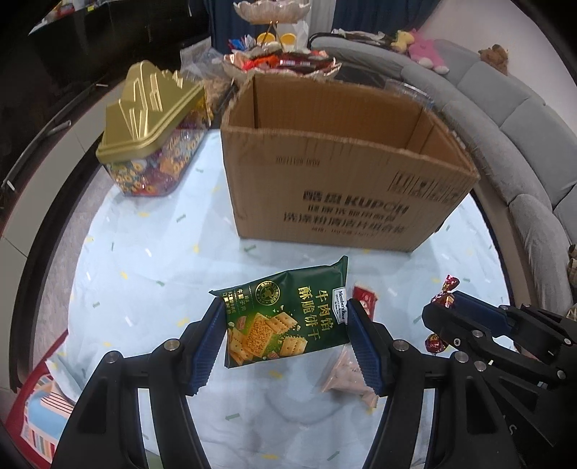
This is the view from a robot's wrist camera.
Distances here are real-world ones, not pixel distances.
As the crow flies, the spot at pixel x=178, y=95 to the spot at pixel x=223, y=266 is 27.9 cm.
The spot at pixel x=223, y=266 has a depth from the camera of 24.8 cm.
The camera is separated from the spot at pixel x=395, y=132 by 25.5 cm.
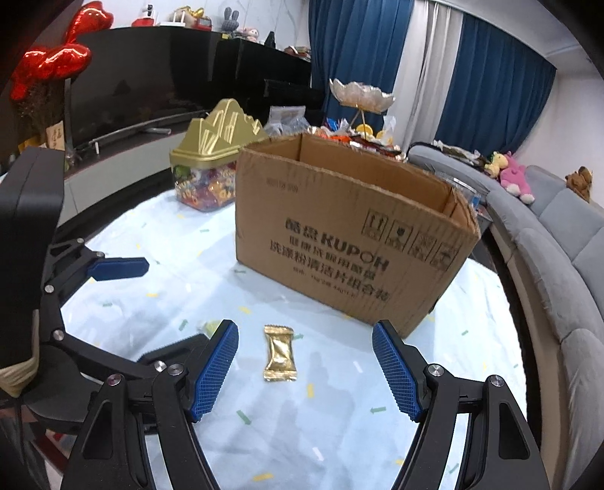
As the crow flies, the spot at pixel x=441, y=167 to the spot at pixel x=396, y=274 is 182.5 cm.
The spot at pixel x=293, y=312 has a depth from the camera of 25.2 cm.
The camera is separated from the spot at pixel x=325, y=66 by 198.8 cm.
